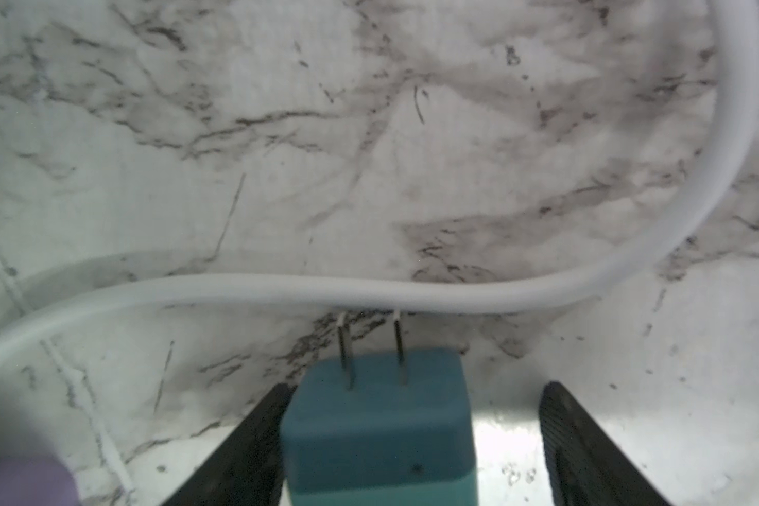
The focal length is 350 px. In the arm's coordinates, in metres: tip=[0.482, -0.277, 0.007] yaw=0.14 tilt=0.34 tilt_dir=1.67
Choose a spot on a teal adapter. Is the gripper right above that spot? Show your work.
Teal adapter: at (378, 431)
Going straight down, the gripper lands at: (409, 400)
Offset right in the image ≈ -0.006 m
Offset up in the image ≈ 0.013 m, after correcting for the viewing angle (in raw pixels, the point is below the landing spot)
Image right, in the arm's axes = (cos(yaw), sin(yaw)) = (cos(0.14), sin(0.14)) = (0.990, 0.140)
Image up, in the arm's axes = (-sin(yaw), cos(yaw)) = (-0.140, 0.990)
Move = offset right × image right + offset up × image up = -0.006 × (0.990, 0.140) + 0.013 × (-0.140, 0.990) = (-0.008, 0.012) m
Target = tip + move = (0.482, -0.277) + (-0.008, 0.012) = (0.474, -0.265) m
Distance to move = √((-0.008)² + 0.012²) = 0.014 m
Lined up (within 0.02 m)? 0.014 < 0.02, so yes
